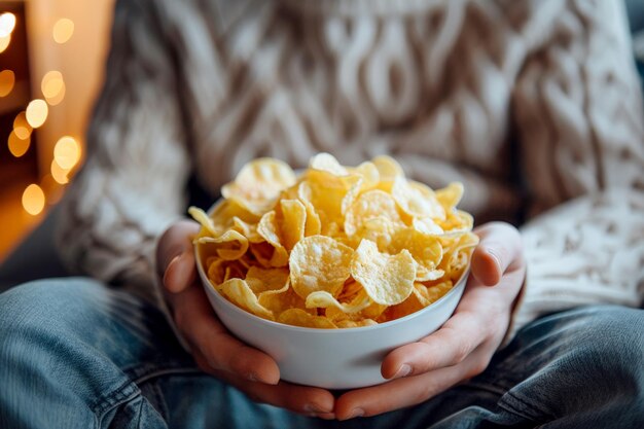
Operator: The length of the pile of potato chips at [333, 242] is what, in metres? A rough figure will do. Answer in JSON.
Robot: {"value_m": 0.17}
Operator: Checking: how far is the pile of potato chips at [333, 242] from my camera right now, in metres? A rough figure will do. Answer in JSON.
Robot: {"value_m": 0.58}
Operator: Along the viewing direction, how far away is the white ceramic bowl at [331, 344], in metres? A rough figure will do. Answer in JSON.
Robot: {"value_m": 0.57}
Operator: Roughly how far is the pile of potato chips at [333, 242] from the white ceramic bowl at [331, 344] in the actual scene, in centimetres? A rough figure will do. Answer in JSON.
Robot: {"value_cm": 6}
